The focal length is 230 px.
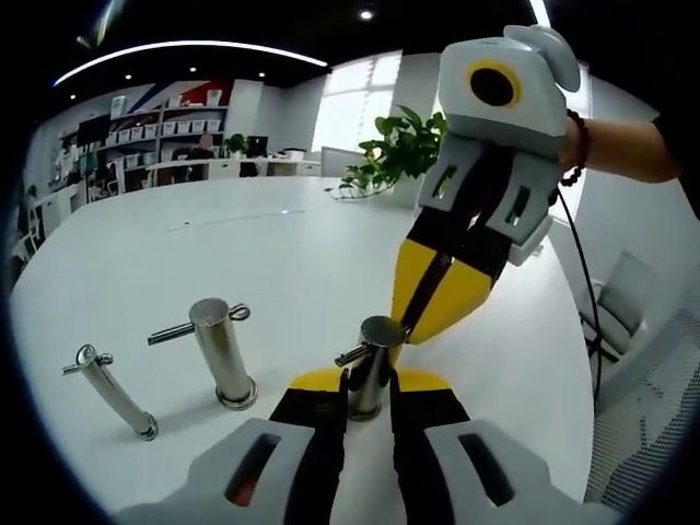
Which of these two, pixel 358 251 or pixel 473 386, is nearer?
pixel 473 386

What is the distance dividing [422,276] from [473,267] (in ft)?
0.08

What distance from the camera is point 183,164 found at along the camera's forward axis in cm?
210.2

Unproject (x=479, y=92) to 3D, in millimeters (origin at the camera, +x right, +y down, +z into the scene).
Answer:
(58, -88, 81)

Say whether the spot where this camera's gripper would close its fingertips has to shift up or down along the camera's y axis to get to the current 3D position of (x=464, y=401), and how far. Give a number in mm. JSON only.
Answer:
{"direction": "down", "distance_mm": 37}

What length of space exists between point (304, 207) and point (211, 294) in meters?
0.37

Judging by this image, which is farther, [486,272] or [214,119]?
[214,119]

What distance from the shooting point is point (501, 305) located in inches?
10.54

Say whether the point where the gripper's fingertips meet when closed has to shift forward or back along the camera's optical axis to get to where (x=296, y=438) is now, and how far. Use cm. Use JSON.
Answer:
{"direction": "back", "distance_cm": 6.5}

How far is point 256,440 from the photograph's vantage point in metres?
0.05

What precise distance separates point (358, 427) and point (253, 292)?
153 millimetres

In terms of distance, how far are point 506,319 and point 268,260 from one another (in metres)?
0.30

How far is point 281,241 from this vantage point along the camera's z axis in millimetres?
322

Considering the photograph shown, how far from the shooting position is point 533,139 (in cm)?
8.5

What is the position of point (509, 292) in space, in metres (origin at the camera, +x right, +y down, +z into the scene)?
(0.226, 0.041, 0.310)

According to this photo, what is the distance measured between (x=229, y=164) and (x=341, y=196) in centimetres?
235.2

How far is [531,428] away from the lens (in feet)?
0.34

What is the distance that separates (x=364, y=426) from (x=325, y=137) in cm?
450.9

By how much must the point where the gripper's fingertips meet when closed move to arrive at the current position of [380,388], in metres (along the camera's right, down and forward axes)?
(0.005, 0.003, -0.010)

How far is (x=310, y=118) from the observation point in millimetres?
3978

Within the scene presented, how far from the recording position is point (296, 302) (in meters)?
0.20

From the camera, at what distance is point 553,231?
5.444 feet

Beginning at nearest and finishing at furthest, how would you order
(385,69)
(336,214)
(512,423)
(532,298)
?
(512,423) → (532,298) → (336,214) → (385,69)

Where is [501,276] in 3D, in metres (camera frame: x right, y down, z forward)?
(0.247, 0.017, 0.364)

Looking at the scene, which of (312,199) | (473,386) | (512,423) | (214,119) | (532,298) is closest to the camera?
(512,423)

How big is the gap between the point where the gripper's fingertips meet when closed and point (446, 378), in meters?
0.07

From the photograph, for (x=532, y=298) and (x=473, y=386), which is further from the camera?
(x=532, y=298)
